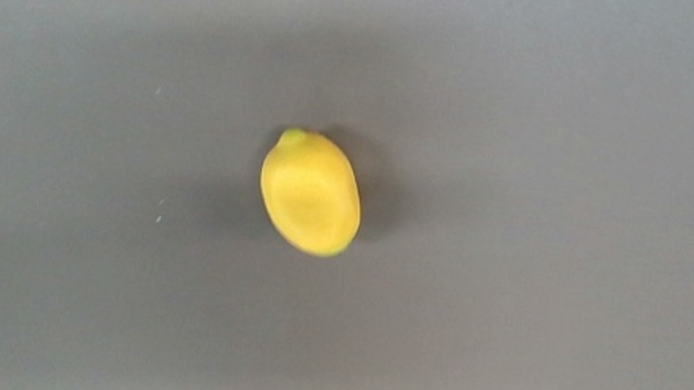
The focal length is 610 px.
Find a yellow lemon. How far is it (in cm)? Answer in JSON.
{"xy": [308, 176], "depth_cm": 40.0}
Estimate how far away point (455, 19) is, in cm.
40.5
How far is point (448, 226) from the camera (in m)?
0.463
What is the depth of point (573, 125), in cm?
43.0
